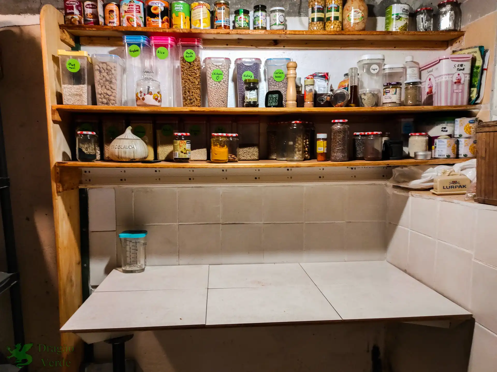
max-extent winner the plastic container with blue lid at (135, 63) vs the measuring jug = the plastic container with blue lid
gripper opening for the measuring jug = 0.1 m
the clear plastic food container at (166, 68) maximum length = 0.3 m
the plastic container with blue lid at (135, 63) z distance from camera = 1.5 m
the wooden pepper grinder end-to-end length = 0.2 m
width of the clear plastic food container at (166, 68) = 0.1 m
